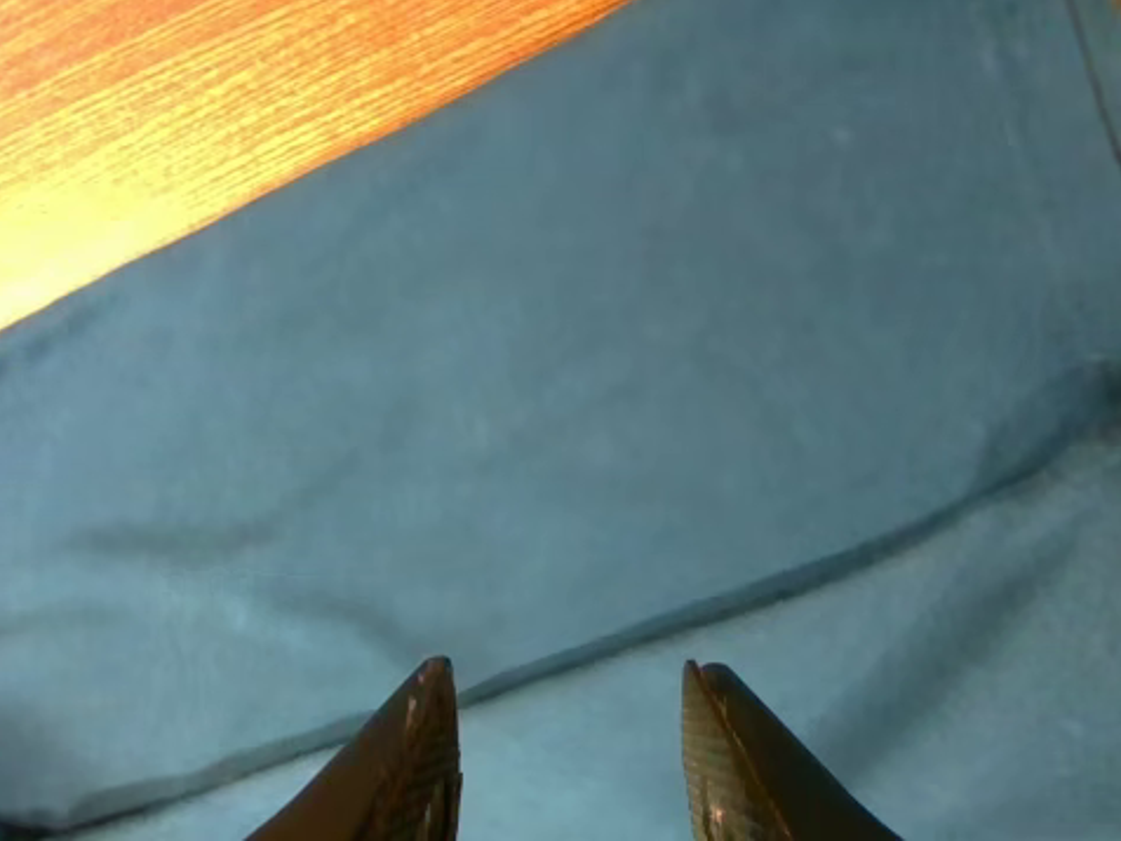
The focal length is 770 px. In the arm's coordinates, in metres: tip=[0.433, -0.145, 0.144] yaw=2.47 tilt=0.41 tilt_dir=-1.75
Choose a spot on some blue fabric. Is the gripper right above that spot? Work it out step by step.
Blue fabric: pixel (572, 381)
Going straight down, the gripper lands at: (685, 491)
Error right in the image ≈ -0.038 m
Error up in the image ≈ 0.035 m
Image right, in the arm's axes = (cos(yaw), sin(yaw)) = (cos(2.47), sin(2.47)) = (-0.783, 0.622)
Image up, in the arm's axes = (-sin(yaw), cos(yaw)) = (-0.622, -0.783)
Move = error right · image right + error up · image up = -0.038 · (-0.783, 0.622) + 0.035 · (-0.622, -0.783) = (0.008, -0.051) m
New position = tip + move = (0.433, -0.145) + (0.008, -0.051) = (0.441, -0.196) m
Distance to move = √(0.008² + (-0.051)²) = 0.052 m
Lined up (within 0.02 m)? 0.052 ≥ 0.02, so no
